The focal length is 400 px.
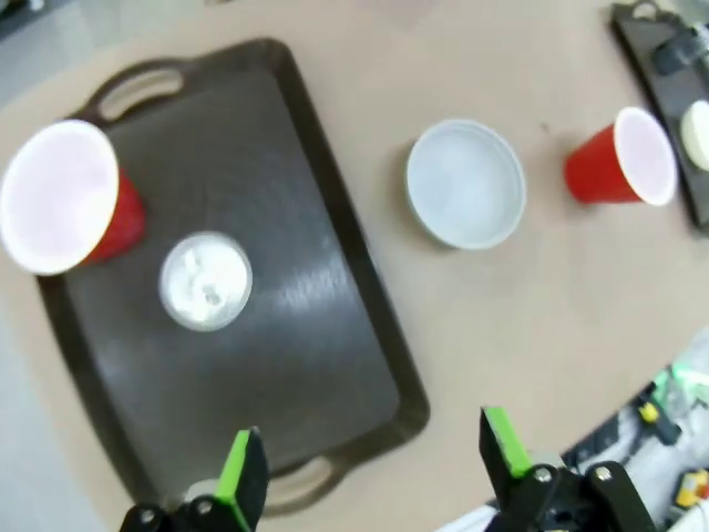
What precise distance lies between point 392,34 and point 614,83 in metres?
0.334

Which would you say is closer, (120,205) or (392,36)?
(120,205)

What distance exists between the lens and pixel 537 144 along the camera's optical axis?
15.48 inches

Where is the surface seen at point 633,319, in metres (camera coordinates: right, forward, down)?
(0.375, 0.429, 0.059)

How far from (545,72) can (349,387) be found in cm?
41.3

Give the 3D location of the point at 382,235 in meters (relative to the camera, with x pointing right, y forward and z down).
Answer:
(0.033, 0.358, -0.035)

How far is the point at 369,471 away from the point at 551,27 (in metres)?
0.558

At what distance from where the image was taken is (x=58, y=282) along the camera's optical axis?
28.3cm

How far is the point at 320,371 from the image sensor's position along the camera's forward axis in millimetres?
342

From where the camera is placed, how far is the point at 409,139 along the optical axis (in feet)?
1.177

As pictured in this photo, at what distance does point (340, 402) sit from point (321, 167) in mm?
205

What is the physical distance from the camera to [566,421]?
401mm

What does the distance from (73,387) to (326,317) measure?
238 millimetres

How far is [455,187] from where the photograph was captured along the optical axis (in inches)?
13.70

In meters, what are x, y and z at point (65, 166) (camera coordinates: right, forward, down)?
(-0.174, 0.202, -0.067)

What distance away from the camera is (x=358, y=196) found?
35.1 centimetres

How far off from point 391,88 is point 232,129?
0.506 feet

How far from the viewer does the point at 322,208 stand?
339 mm

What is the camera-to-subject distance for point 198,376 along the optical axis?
0.317m

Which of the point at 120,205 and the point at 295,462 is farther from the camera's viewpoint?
the point at 295,462

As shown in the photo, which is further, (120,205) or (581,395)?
(581,395)
